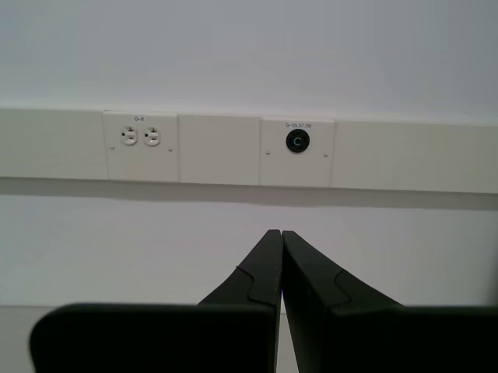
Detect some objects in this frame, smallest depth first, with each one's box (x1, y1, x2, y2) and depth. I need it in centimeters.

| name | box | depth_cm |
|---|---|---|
| white electrical outlet | [121, 126, 138, 146] | 47.2 |
| white electrical outlet | [143, 127, 160, 147] | 47.3 |
| black round power socket | [286, 129, 310, 153] | 48.2 |
| white electrical outlet | [260, 118, 335, 187] | 48.8 |

